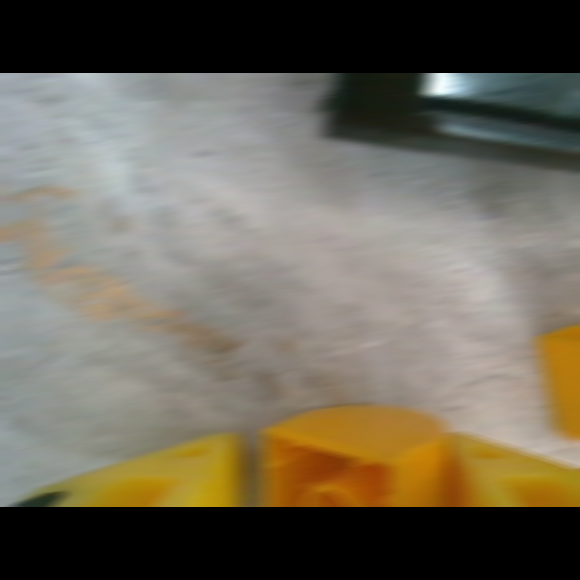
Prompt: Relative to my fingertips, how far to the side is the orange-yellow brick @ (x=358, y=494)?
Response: Looks like 0.4 centimetres to the right.

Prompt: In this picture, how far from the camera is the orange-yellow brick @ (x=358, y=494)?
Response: Looks like 7.4 centimetres.

